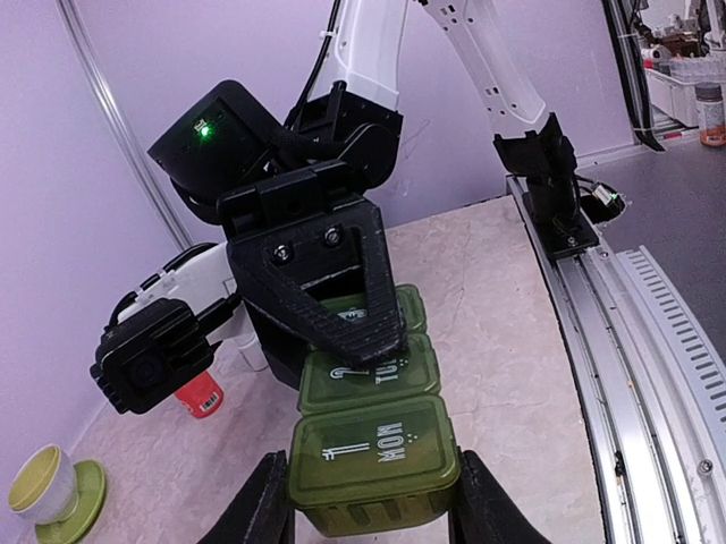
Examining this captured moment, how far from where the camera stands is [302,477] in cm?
8.3

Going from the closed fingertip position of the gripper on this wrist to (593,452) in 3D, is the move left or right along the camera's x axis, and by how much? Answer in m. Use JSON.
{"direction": "right", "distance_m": 0.165}

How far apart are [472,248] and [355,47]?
354 millimetres

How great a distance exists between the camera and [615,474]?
0.703 feet

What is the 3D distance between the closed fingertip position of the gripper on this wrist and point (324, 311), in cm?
5.2

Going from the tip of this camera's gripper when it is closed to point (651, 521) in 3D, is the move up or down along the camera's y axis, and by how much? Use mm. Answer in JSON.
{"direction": "down", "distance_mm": 106}

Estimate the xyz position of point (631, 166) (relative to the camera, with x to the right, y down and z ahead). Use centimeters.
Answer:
(44.7, -17.9, 55.2)

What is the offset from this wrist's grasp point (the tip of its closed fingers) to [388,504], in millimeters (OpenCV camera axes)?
(4, 0, -17)

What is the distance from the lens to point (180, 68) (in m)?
0.693

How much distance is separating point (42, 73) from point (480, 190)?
94.6cm

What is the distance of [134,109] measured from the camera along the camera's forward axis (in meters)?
0.756

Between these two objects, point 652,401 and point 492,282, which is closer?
point 652,401

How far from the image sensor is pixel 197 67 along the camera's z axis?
2.255ft

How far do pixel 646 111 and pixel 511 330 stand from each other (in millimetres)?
537

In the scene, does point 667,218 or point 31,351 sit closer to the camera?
point 667,218

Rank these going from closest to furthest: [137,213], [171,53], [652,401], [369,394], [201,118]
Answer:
[369,394], [201,118], [652,401], [171,53], [137,213]

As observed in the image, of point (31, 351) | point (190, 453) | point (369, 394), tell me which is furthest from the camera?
point (31, 351)

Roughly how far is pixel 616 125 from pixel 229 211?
2.403ft

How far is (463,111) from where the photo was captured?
0.663 meters

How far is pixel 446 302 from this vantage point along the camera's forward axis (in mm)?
468

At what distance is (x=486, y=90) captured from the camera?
0.405 m

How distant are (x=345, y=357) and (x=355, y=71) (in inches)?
8.68

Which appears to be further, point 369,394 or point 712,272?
point 712,272

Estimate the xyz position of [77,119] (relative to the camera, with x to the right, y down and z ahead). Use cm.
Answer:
(-61.2, -32.7, 66.0)

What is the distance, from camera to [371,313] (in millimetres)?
124

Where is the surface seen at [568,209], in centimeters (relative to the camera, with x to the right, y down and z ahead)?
(26.4, -8.2, 46.8)

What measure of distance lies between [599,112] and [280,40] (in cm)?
60.0
